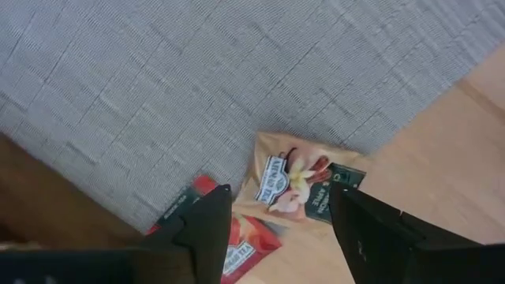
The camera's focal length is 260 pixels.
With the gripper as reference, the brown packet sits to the right.
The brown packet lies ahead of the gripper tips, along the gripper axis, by 2.1in.
